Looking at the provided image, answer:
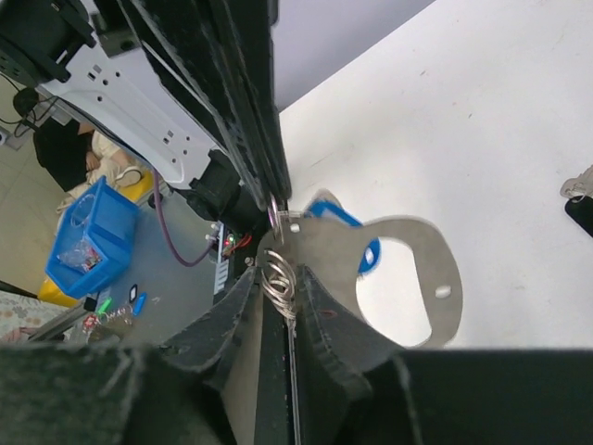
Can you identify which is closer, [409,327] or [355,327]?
[355,327]

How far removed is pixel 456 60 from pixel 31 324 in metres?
2.60

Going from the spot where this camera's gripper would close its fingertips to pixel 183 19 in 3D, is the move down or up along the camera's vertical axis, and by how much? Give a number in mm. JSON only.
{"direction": "up", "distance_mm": 80}

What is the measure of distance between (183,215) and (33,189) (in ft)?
8.23

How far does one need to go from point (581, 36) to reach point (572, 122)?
4.89 inches

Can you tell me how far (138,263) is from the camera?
822 millimetres

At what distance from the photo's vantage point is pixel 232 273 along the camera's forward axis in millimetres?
602

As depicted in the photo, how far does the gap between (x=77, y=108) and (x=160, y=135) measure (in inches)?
3.98

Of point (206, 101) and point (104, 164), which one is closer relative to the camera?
point (206, 101)

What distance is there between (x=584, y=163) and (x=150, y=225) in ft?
2.58

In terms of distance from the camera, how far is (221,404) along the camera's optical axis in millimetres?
49

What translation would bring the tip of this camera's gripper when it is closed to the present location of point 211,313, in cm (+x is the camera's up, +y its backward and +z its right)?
(-0.3, 5.3, -1.4)

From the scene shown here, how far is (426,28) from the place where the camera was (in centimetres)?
63.5

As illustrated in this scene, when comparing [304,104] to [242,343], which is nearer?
[242,343]

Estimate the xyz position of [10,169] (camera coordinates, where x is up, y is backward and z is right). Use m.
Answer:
(0.362, -2.635, -1.950)

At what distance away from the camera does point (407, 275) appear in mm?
420

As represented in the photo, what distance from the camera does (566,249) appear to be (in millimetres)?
340

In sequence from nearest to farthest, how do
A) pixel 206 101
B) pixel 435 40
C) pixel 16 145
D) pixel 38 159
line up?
1. pixel 206 101
2. pixel 435 40
3. pixel 16 145
4. pixel 38 159

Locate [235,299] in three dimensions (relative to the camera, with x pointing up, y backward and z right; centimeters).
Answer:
(-2.1, -10.6, -1.6)

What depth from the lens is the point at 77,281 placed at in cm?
83.8

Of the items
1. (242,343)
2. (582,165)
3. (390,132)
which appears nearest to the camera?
(242,343)

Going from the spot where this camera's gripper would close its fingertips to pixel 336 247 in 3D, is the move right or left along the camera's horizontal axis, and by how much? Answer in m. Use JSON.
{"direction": "right", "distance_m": 0.024}

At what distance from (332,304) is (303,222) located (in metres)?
0.07

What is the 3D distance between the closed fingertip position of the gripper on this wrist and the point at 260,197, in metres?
0.03

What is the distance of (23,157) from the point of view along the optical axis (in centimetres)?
274.6

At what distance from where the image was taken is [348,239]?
181 mm

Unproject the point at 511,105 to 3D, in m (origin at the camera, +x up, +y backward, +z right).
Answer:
(0.131, -0.455, 0.241)
